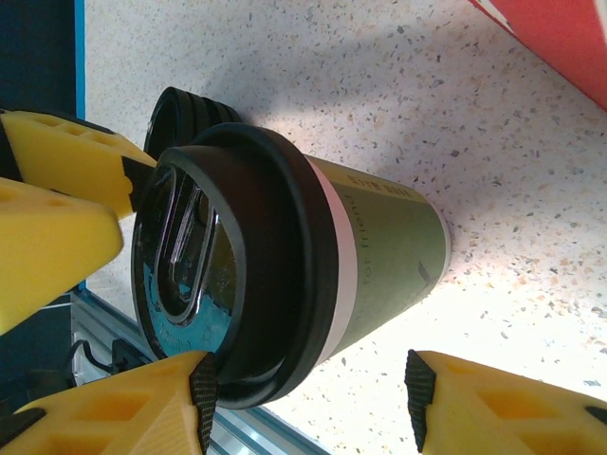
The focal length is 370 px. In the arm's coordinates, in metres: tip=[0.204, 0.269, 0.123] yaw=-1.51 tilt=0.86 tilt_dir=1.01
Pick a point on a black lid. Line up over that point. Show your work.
Black lid: at (243, 177)
Where the gripper would land: (310, 369)
Error right in the image ~ -0.012 m
Error up in the image ~ 0.048 m
Image right, in the arm's axes = (cos(yaw), sin(yaw)) = (cos(-1.51), sin(-1.51)) = (0.061, -0.998)
Image up, in the arm's axes = (-sin(yaw), cos(yaw)) = (0.998, 0.061)
Move = error right * image right + error up * image up = -0.012 * (0.061, -0.998) + 0.048 * (0.998, 0.061) = (0.047, 0.015) m
New position = tip + move = (0.204, 0.269) + (0.047, 0.015) = (0.251, 0.284) m
Length of the move = sqrt(0.047**2 + 0.015**2) = 0.049 m
Lined up before moving (within 0.02 m)? 0.049 >= 0.02, so no
